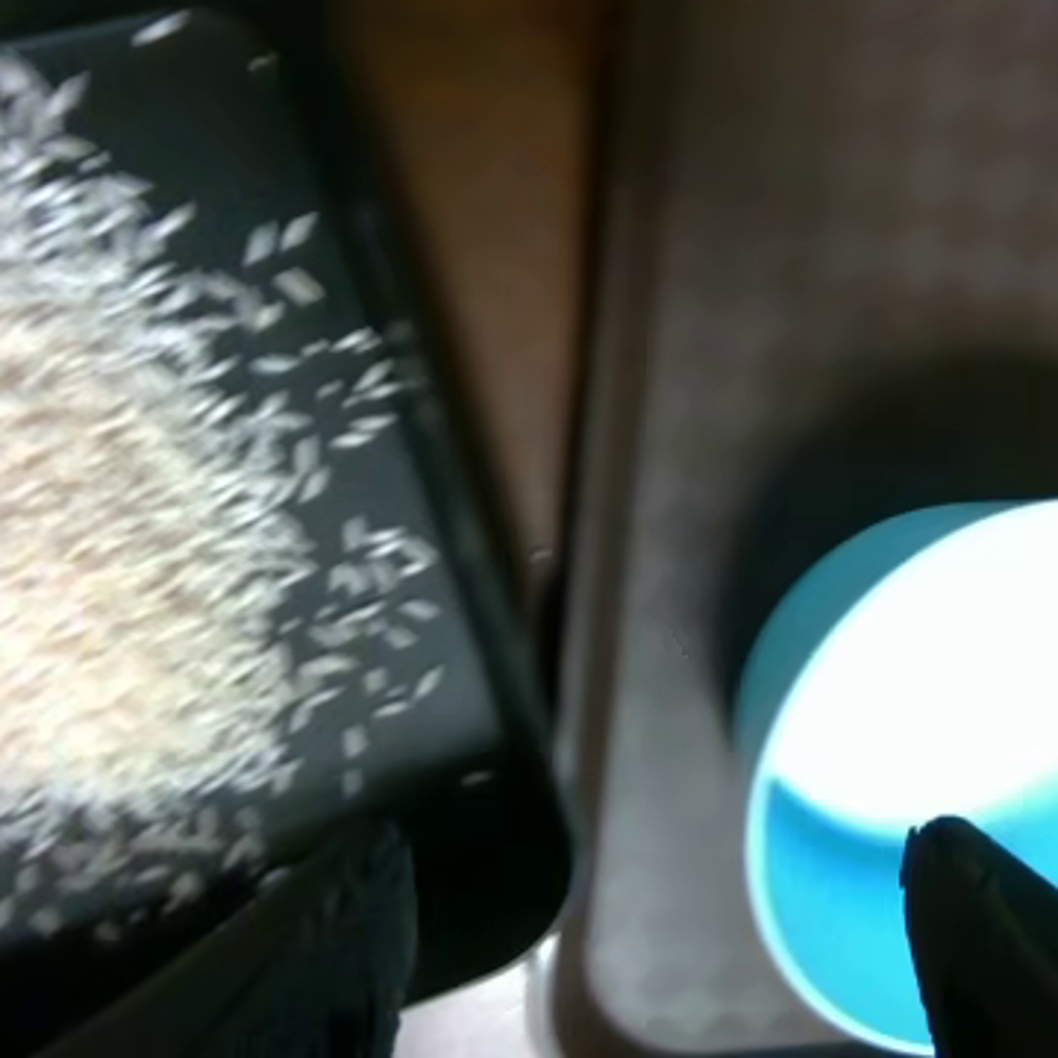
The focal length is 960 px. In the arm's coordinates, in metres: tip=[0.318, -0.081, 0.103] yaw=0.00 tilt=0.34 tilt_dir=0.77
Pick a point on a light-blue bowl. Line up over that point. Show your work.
Light-blue bowl: at (1021, 662)
Where the gripper would land: (519, 574)
Gap right in the image: about 0.120 m
Gap up in the image: about -0.027 m
Image right, in the arm's axes = (cos(yaw), sin(yaw)) = (cos(0.00), sin(0.00)) = (1.000, 0.000)
Image up, in the arm's axes = (-sin(yaw), cos(yaw)) = (0.000, 1.000)
Move = gap right * image right + gap up * image up = 0.120 * (1.000, 0.000) + (-0.027) * (0.000, 1.000) = (0.120, -0.027) m
New position = tip + move = (0.318, -0.081) + (0.120, -0.027) = (0.438, -0.108) m
Length of the move = sqrt(0.120^2 + (-0.027)^2) = 0.123 m
Lined up before the move (within 0.02 m)? 0.123 >= 0.02, so no
